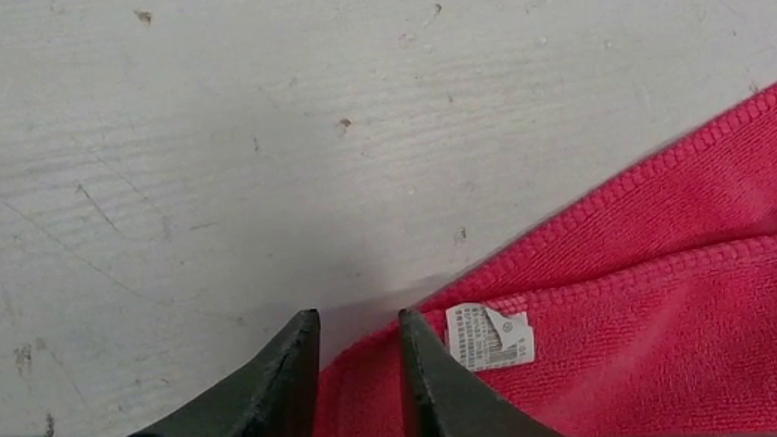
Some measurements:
**Question:** Jaw opening for the small white tag located at column 488, row 339, in centimeters?
**Answer:** 2.5

**Question:** For this image, determine the depth of the pink towel located at column 689, row 299. Report lengths in centimeters.
**Answer:** 17.7

